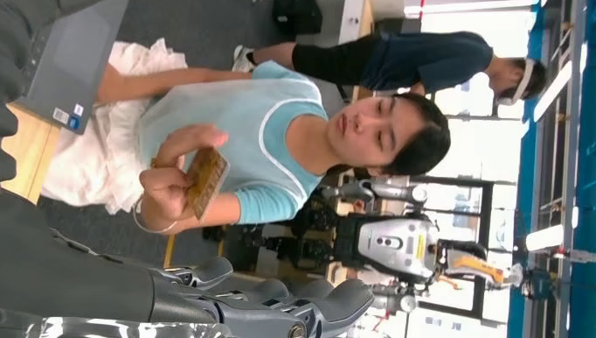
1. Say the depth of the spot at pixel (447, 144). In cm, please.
around 70.2 cm
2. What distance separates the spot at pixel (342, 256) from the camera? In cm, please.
around 210.4 cm
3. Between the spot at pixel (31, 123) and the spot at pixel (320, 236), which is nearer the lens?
the spot at pixel (31, 123)
